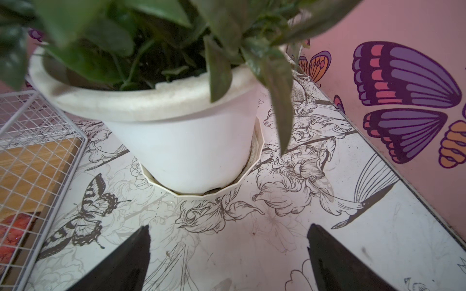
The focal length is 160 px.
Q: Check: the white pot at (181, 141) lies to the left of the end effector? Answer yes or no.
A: yes
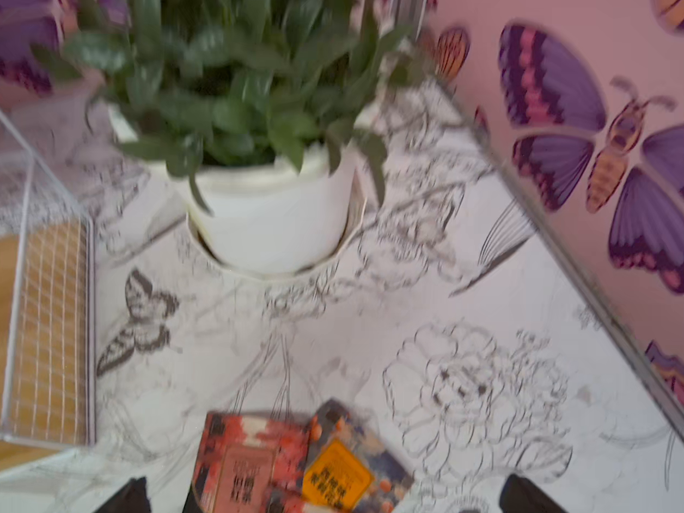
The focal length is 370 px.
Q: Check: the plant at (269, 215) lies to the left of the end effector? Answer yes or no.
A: yes
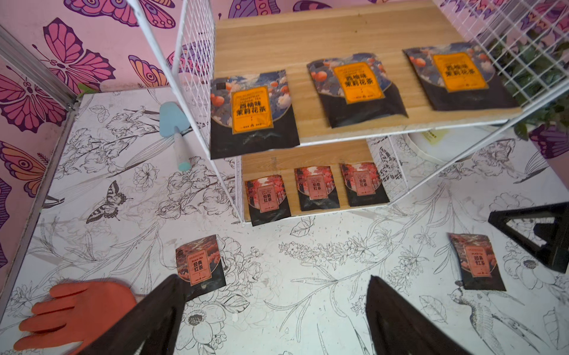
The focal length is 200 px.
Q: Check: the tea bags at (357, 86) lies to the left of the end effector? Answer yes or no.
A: no
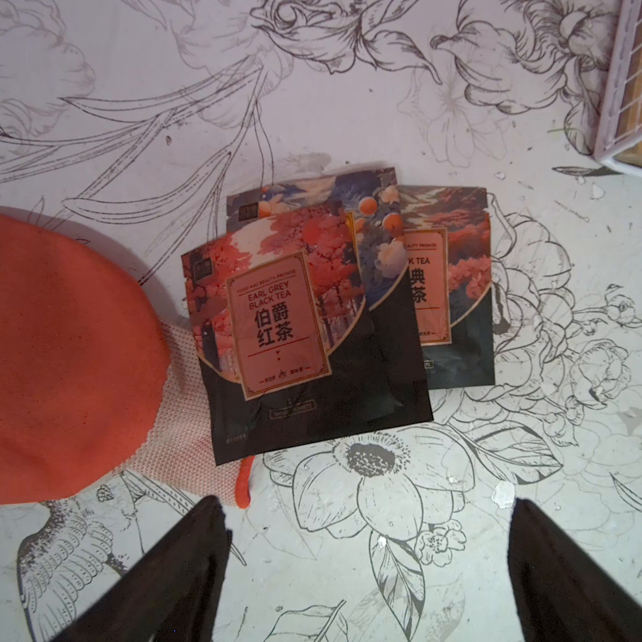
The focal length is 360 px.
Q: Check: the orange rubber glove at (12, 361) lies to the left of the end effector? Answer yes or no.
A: yes
